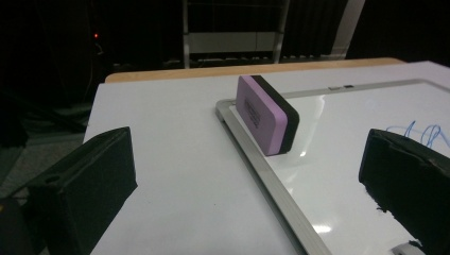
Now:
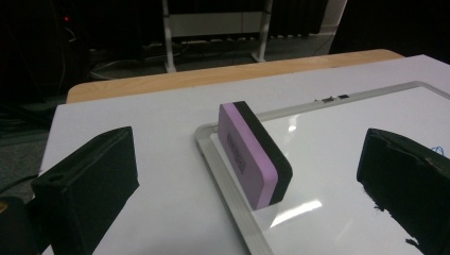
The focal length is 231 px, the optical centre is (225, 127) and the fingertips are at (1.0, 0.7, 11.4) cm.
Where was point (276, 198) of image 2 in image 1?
[286, 144]
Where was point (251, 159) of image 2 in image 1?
[265, 109]
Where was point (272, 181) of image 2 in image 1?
[282, 122]
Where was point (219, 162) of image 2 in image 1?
[236, 124]
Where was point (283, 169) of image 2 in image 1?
[292, 115]
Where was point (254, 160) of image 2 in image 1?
[267, 108]
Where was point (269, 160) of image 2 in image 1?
[280, 109]
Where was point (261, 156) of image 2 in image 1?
[273, 106]
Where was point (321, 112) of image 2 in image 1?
[328, 96]
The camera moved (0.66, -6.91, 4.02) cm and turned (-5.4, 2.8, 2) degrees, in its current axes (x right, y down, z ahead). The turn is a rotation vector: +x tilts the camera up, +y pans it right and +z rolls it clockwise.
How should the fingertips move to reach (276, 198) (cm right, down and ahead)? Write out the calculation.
Same point in image 1: (286, 144)
Lens distortion: small
Without the rotation = (286, 144) rotated by (5.4, -2.8, -2) degrees = (274, 120)
Shift in y = 120 - 198 = -78 px
Pixels from centre = 120 - 127 = -7 px
Depth = (focal length · move down - pixels from centre · move ahead) / shift = (231 · (-6.91) - (-7) · 4.02) / (-78) = (-1596.21 - (-28.14)) / (-78) = -1568.07 / (-78) = 20.1 cm
Right of the camera = (x - centre x) · depth / focal length = (276 - 225) · 20.1 / 231 = 4.4 cm
Down from the camera = (y - centre y) · depth / focal length = (198 - 127) · 20.1 / 231 = 6.2 cm
Offset = (right, down, depth) - fingertips = (4.4, 6.2, 20.1) - (1.0, 0.7, 11.4) = (3.4, 5.5, 8.7) cm
Would the fingertips close on that exact spot? no
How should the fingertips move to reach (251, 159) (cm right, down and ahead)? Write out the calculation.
Same point in image 1: (265, 109)
Lens distortion: small
Without the rotation = (265, 109) rotated by (5.4, -2.8, -2) degrees = (253, 86)
Shift in y = 86 - 159 = -73 px
Pixels from centre = 86 - 127 = -41 px
Depth = (focal length · move down - pixels from centre · move ahead) / shift = (231 · (-6.91) - (-41) · 4.02) / (-73) = (-1596.21 - (-164.82)) / (-73) = -1431.39 / (-73) = 19.6 cm
Right of the camera = (x - centre x) · depth / focal length = (251 - 225) · 19.6 / 231 = 2.2 cm
Down from the camera = (y - centre y) · depth / focal length = (159 - 127) · 19.6 / 231 = 2.7 cm
Offset = (right, down, depth) - fingertips = (2.2, 2.7, 19.6) - (1.0, 0.7, 11.4) = (1.2, 2.0, 8.2) cm
Would the fingertips close on that exact spot? no
